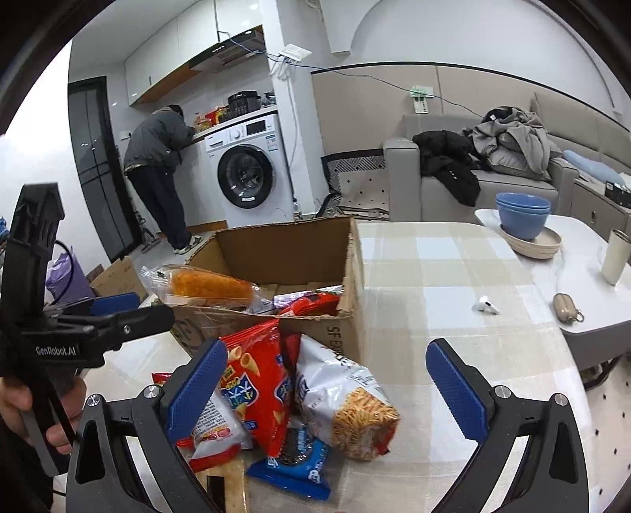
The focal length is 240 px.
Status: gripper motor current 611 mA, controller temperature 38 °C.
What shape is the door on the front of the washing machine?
The washing machine's door is round.
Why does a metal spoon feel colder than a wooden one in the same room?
Metal conducts heat away from your hand faster than wood does.
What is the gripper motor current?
611 mA
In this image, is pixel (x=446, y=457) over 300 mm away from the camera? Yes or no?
No
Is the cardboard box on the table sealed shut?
No, it's open.
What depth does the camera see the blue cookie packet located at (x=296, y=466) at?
Approx. 144 mm
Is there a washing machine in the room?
Yes, there is.
